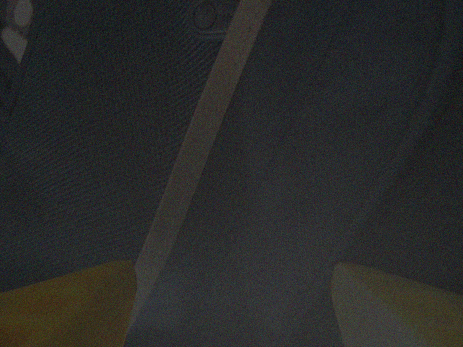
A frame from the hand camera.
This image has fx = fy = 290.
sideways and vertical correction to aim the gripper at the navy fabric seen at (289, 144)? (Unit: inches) right: 0.7 inches and up: 1.5 inches
